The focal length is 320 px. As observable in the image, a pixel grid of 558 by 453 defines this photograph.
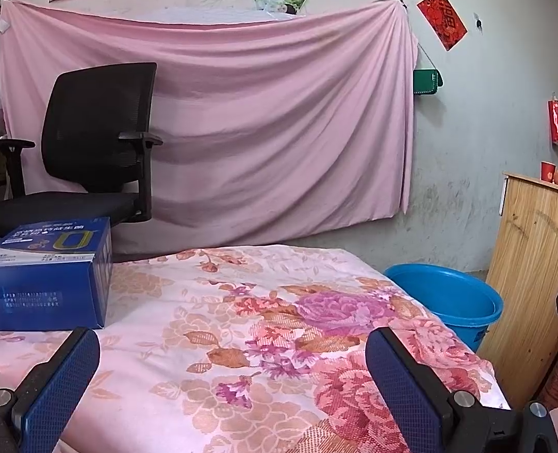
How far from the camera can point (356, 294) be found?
0.413m

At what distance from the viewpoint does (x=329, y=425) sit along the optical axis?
175mm

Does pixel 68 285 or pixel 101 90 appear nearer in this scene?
pixel 68 285

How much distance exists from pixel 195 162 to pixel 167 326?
1.022 metres

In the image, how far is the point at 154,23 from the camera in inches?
39.30

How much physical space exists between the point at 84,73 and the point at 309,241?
1.230 m

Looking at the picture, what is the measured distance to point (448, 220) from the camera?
176.2cm

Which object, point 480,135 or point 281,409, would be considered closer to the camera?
point 281,409

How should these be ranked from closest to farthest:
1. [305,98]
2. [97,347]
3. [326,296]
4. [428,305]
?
[97,347] < [326,296] < [428,305] < [305,98]

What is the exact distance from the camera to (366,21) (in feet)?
4.192

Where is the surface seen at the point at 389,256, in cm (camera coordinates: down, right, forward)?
(15.9, 61.4, 168.0)

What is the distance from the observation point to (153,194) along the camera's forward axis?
3.855 ft

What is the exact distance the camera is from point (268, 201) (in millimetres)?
1329

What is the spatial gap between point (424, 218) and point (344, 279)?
1.409 metres

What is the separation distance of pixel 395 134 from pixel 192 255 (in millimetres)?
1245

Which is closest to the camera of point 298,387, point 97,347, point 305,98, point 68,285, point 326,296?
point 97,347

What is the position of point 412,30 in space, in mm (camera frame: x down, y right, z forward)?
(-1070, 778, 1391)

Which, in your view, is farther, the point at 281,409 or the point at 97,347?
the point at 281,409

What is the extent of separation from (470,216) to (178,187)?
177.8 cm

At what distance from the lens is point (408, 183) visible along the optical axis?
1489mm

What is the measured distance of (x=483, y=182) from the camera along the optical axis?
179.4 cm

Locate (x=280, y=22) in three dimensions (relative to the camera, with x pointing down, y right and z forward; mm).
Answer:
(-874, 39, 1163)

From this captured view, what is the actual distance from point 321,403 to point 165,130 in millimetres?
1159
